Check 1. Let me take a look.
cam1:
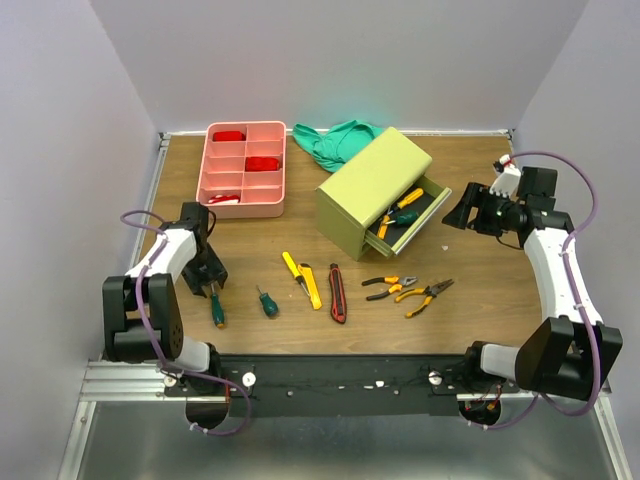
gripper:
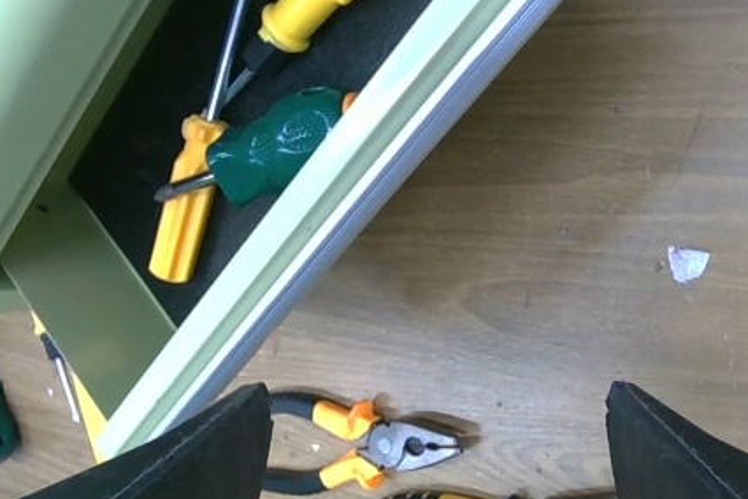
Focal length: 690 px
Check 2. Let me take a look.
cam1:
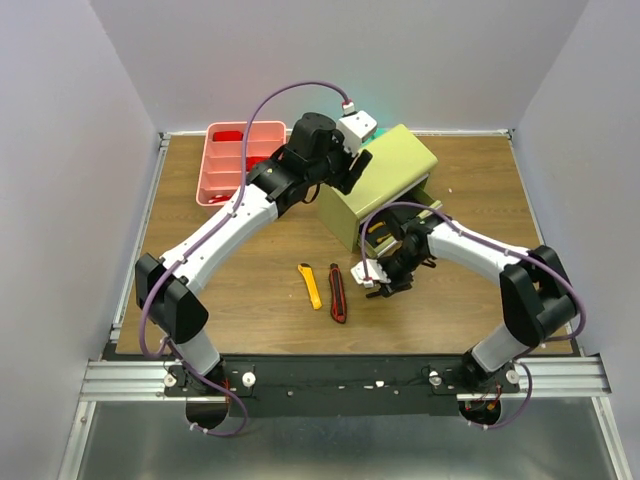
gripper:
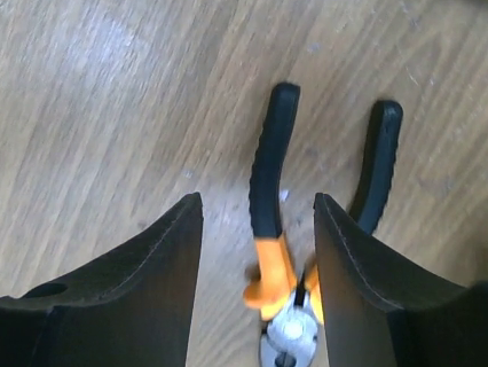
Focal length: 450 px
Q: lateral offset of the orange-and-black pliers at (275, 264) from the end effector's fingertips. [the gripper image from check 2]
Right by 0.006 m.
